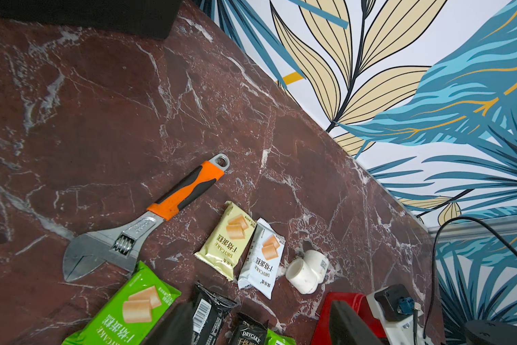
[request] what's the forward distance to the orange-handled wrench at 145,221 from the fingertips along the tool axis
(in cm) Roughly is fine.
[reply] 13 cm along the approach axis.
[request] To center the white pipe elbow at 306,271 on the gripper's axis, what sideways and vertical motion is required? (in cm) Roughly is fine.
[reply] Aligning the claw with the white pipe elbow at 306,271 in the gripper frame takes 6 cm to the right and 16 cm down.
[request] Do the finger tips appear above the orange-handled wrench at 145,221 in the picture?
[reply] Nope.
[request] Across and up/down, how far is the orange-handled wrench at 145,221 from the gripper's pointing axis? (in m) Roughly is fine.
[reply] Shift 0.12 m to the left and 0.05 m down.
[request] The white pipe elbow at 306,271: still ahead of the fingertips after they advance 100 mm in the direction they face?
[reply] Yep
